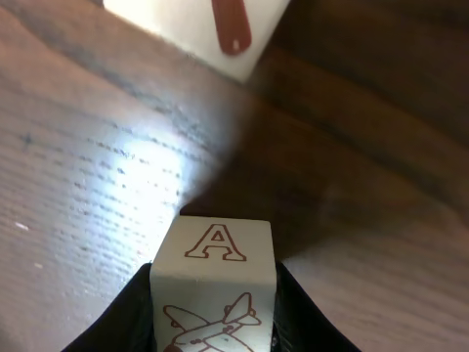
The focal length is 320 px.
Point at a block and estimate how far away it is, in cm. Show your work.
Position in the image: (214, 269)
Endpoints: (150, 284), (276, 284)
Size in the image = 276 - 150 = 126 px
True size: about 3.0 cm
Depth = focal length * true size / size in the image = 320 * 3.0 / 126 = 7.6 cm
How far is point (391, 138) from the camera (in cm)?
8.4
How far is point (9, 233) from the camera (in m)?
0.121
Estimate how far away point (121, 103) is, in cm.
9.4
